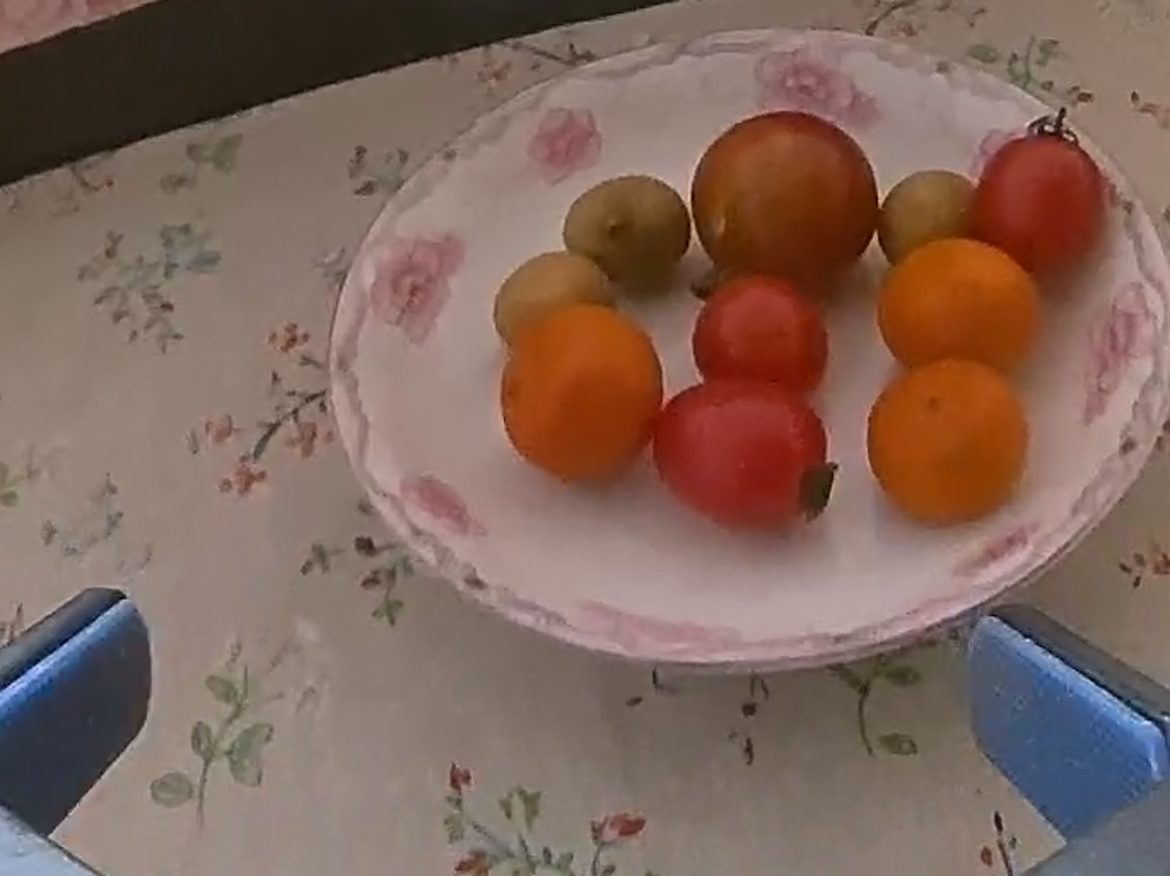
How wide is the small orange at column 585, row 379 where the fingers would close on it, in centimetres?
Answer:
3.3 cm
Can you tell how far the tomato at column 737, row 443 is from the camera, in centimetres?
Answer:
The depth is 24.5 cm.
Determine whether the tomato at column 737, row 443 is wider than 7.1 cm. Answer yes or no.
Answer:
No.
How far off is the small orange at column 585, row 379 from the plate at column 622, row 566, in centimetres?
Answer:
Close to 3.8 cm.
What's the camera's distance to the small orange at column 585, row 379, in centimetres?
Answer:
Looks like 25.7 cm.
